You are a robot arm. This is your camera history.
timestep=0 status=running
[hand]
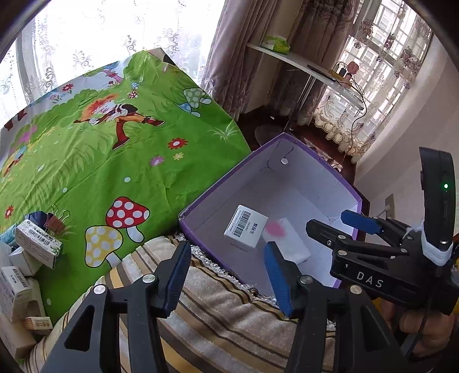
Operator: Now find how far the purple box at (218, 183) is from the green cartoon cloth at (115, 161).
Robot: That's roughly 17.7 cm.
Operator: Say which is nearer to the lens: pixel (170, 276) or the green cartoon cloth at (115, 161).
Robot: Pixel (170, 276), I think.
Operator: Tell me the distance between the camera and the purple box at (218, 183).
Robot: About 26.4 cm.
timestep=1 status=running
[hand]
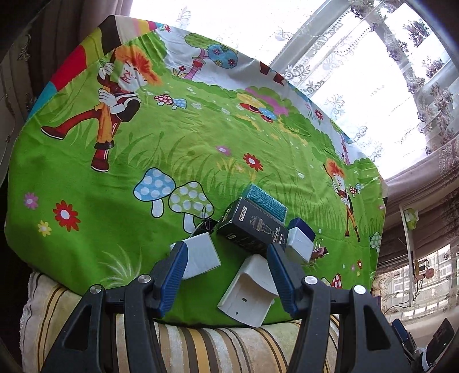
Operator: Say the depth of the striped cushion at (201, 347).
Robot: Roughly 12.0 cm.
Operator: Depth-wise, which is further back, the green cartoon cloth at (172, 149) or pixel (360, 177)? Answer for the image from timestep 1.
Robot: Pixel (360, 177) lies farther out.
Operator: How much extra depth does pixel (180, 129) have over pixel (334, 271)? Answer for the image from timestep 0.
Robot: It's 21.3 cm deeper.
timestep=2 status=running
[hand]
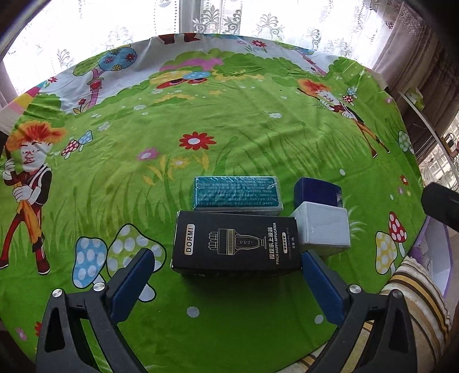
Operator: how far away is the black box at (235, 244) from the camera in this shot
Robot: Approximately 10.6 cm.
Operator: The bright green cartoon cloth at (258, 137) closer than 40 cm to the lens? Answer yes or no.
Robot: Yes
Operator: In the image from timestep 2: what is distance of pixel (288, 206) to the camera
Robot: That's 16.6 cm.
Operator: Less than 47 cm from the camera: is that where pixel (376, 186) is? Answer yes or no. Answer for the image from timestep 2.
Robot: Yes
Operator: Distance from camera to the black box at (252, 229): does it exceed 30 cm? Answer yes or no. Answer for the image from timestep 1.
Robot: No
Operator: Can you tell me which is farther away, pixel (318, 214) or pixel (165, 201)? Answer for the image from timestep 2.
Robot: I think pixel (165, 201).
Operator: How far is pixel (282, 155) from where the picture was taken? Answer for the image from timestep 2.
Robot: I'd say 19.8 cm.
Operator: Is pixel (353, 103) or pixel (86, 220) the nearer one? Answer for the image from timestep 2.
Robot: That would be pixel (86, 220).
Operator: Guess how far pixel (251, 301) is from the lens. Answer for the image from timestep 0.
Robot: The depth is 13.6 cm.
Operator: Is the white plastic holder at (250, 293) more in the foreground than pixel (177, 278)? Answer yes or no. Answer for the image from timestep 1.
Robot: No
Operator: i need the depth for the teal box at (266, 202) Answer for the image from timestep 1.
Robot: Maybe 24.0 cm.
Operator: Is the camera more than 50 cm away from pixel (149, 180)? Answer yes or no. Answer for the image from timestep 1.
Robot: No
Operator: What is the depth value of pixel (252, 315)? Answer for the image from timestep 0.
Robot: I'd say 11.6 cm.
